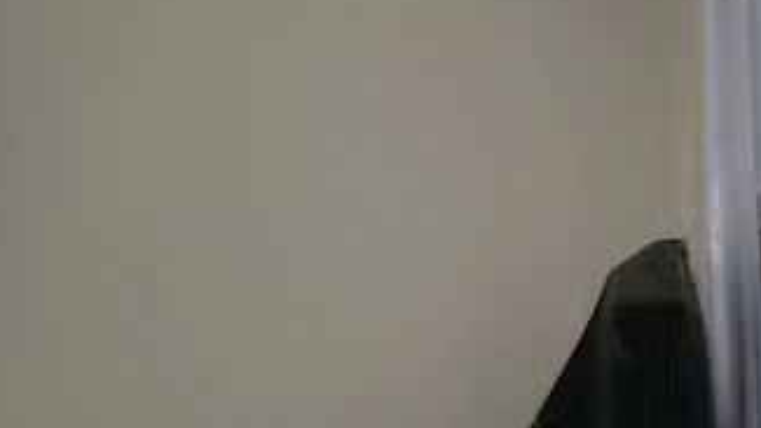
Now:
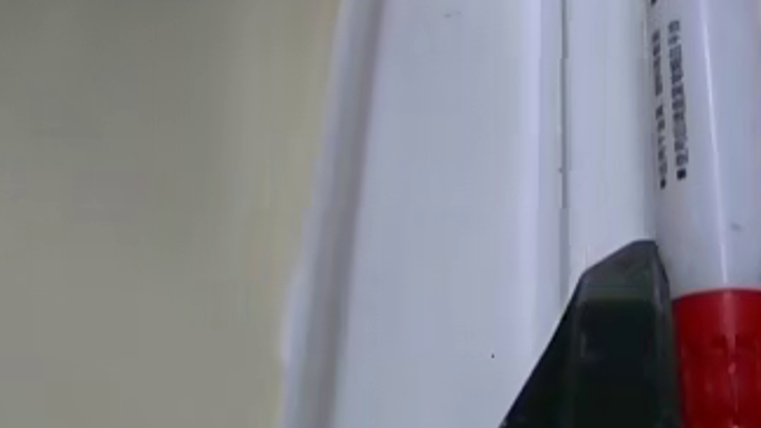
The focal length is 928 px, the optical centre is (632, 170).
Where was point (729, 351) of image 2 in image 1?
moved
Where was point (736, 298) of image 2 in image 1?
moved
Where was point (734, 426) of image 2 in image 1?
moved
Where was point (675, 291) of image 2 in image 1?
on the gripper
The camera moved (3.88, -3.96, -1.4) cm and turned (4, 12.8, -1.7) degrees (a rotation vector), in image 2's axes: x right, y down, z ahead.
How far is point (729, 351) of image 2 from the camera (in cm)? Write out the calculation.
Match in image 1: it moved, so can't triangulate
Depth by eye ≈ 8.8 cm
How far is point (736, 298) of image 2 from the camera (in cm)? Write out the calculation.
Match in image 1: it moved, so can't triangulate
Depth by eye ≈ 8.9 cm
